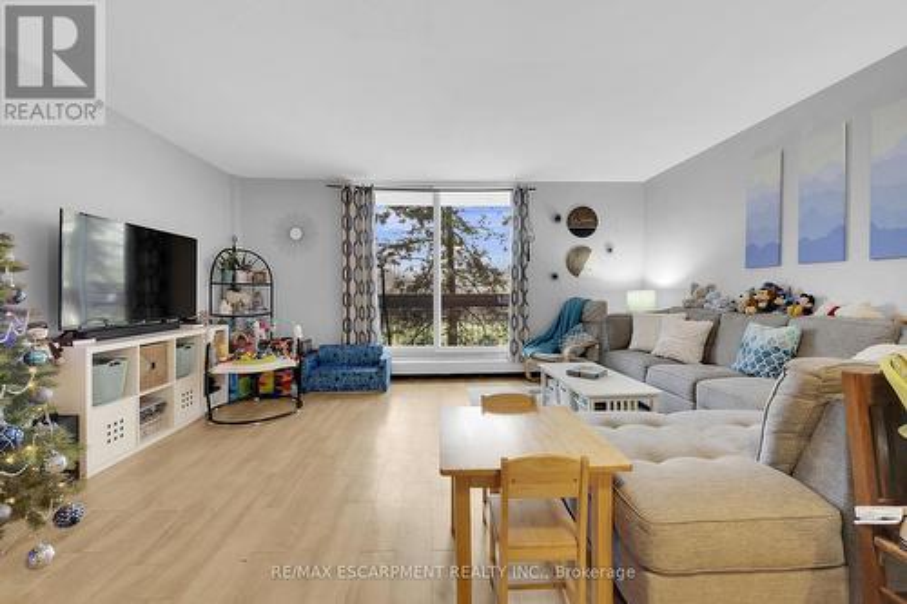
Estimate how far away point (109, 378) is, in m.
2.699
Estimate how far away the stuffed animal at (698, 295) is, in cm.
419.1
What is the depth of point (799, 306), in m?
3.029
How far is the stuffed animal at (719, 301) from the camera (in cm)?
386.4
